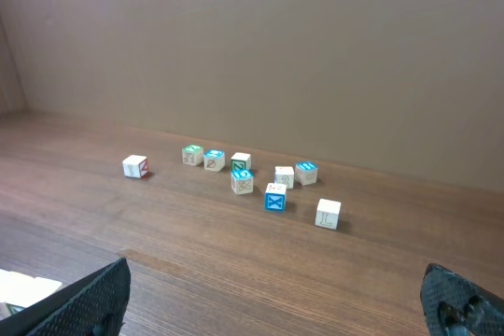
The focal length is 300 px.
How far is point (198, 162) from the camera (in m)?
0.59
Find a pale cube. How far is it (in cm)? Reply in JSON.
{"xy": [284, 172], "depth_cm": 52.3}
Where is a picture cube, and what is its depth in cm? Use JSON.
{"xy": [136, 161], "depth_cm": 52.8}
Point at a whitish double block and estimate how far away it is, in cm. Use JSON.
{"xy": [243, 177], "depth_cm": 49.2}
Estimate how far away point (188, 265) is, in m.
0.35
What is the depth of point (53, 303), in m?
0.07
